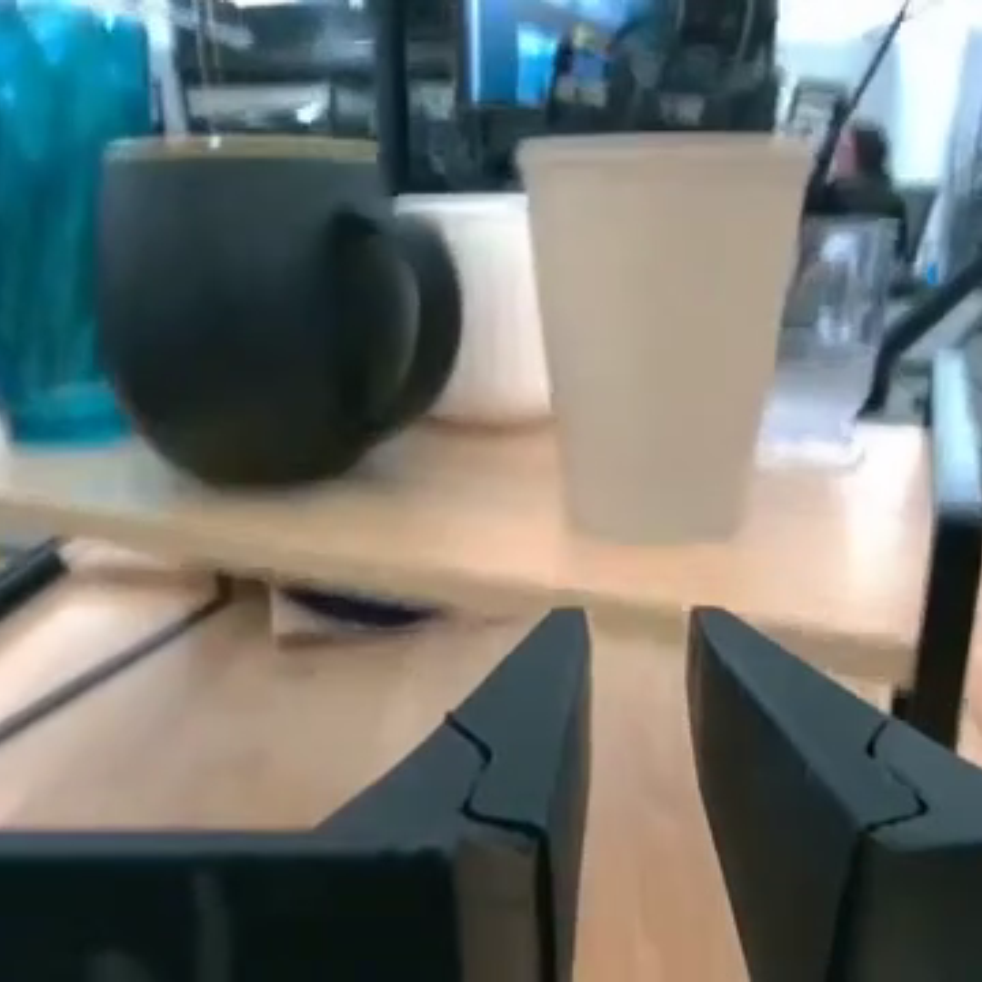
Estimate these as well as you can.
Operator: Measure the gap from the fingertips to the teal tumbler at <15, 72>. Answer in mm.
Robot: The fingertips are 327 mm from the teal tumbler at <15, 72>.
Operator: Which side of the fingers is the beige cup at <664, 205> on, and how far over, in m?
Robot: Looks like 0.015 m to the right.
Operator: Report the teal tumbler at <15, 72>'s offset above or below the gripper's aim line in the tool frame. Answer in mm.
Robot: The TCP, moving up or down in the end effector's frame to center on the teal tumbler at <15, 72>, needs to go 92 mm up.
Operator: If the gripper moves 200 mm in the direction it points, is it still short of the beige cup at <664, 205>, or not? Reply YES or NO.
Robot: NO
